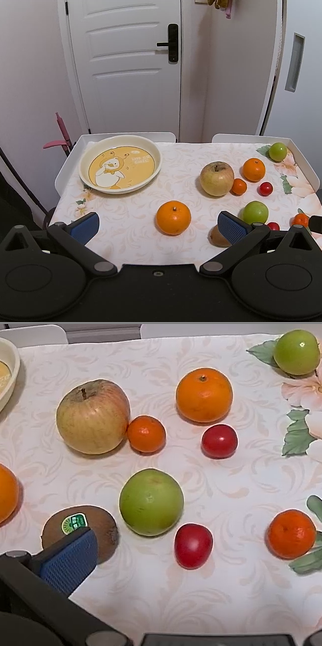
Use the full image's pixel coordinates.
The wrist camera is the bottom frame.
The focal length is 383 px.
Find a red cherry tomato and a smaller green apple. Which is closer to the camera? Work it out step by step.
Red cherry tomato: pixel (193, 545), depth ≈ 27.9 cm
Smaller green apple: pixel (296, 351), depth ≈ 41.0 cm
Comparison: 27.9 < 41.0
Answer: red cherry tomato
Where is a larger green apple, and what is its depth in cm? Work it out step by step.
Position in the image: (151, 501)
Edges: (127, 526), (174, 480)
Size in the image = sqrt((174 - 127)^2 + (526 - 480)^2) = 66 px
True size ≈ 5.3 cm
Distance = focal length * true size / size in the image = 383 * 5.3 / 66 = 30.8 cm
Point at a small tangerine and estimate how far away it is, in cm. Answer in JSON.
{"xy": [290, 532], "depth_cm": 28.0}
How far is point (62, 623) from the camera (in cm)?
6.2
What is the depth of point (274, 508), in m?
0.33
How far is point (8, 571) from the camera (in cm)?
7.9
